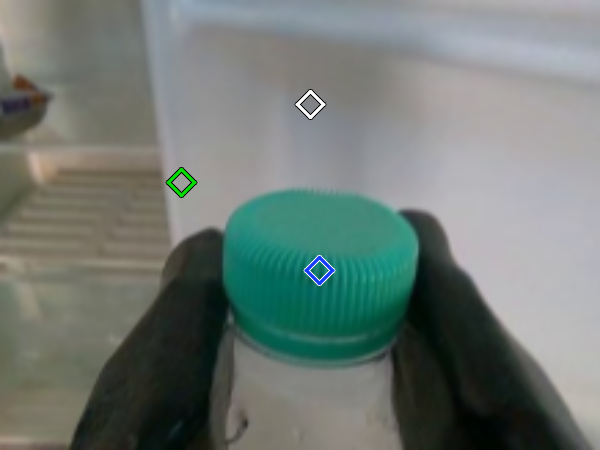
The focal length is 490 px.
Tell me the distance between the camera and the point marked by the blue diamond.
6.5 centimetres

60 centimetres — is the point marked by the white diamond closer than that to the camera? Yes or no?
Yes

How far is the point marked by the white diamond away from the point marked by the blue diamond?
19.4 centimetres

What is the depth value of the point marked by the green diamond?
26.0 centimetres

